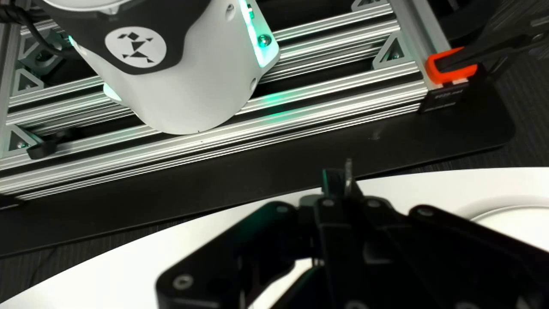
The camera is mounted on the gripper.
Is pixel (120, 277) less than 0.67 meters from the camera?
Yep.
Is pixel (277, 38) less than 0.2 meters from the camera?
Nope.
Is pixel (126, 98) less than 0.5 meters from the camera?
Yep.
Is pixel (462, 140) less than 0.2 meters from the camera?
Nope.
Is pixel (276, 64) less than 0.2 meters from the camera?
Nope.
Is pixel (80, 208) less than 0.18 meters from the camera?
Nope.
